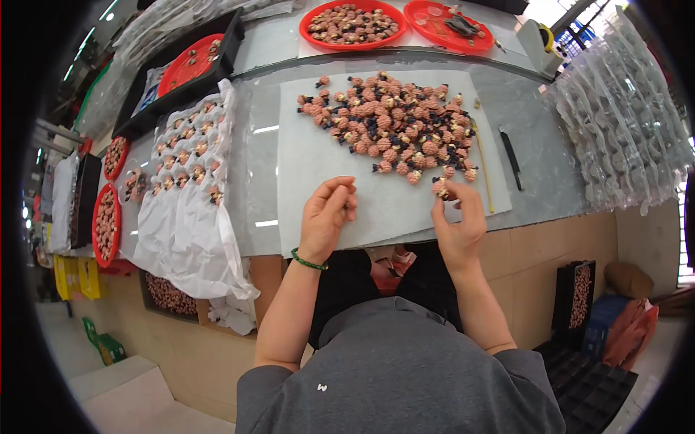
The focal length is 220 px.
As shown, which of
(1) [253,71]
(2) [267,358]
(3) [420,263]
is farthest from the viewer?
(3) [420,263]

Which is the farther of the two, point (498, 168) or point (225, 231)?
point (498, 168)

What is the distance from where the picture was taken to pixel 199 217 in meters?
0.300

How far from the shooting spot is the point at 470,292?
0.934 ft

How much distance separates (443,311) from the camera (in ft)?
1.338

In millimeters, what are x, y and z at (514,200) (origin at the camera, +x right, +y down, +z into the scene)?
(282, -30, 347)

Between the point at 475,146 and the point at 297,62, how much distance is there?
414 millimetres

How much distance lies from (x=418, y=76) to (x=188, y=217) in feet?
1.676

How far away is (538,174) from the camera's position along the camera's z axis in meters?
0.356

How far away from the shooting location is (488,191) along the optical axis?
0.339 m

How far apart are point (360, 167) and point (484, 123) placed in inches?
10.40

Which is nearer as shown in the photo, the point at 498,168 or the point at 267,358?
the point at 267,358

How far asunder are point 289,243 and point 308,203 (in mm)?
83

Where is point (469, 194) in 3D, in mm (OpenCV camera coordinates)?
(135, -29, 260)

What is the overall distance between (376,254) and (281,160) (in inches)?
22.72

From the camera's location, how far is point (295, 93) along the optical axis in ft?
1.191

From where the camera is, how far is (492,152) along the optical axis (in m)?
0.352

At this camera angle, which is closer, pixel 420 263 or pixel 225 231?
pixel 225 231

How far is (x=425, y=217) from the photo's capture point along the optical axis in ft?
1.128

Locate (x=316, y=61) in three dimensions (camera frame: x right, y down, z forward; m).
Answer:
(-0.103, -0.345, 0.396)

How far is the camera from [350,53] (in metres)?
0.397

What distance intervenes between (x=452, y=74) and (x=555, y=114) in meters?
0.325

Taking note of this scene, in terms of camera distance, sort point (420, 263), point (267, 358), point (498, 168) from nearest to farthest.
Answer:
point (267, 358), point (498, 168), point (420, 263)
